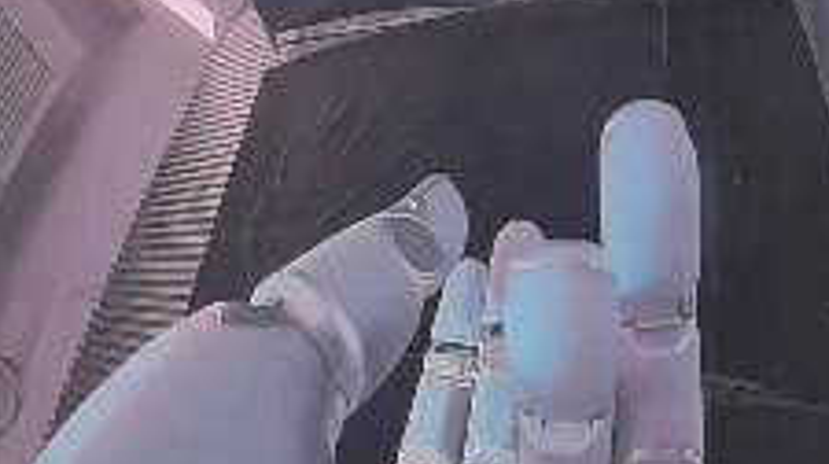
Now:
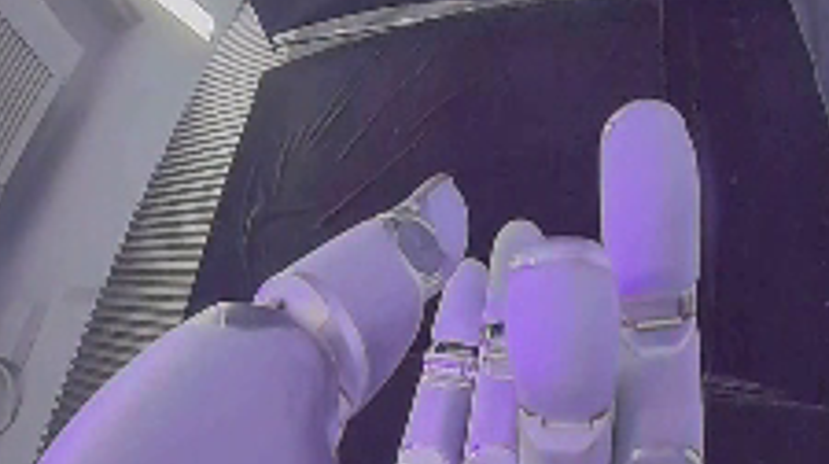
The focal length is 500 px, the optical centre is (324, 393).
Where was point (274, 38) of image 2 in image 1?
[275, 38]
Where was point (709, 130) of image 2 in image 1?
[711, 130]
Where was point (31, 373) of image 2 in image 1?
[33, 372]
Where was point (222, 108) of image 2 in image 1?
[221, 108]
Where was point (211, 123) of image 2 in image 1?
[210, 122]
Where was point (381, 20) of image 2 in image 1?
[380, 20]
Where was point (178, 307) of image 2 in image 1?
[181, 307]
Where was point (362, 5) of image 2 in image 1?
[365, 5]
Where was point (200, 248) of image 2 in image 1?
[203, 247]
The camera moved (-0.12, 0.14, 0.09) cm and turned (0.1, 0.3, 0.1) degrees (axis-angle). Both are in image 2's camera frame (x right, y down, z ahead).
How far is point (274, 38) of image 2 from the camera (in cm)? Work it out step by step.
In image 1: (275, 38)
Lens distortion: too large to triangulate
Depth by eye ≈ 126.5 cm
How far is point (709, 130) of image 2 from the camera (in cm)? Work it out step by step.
In image 1: (711, 130)
Lens distortion: too large to triangulate
Depth by eye ≈ 71.4 cm
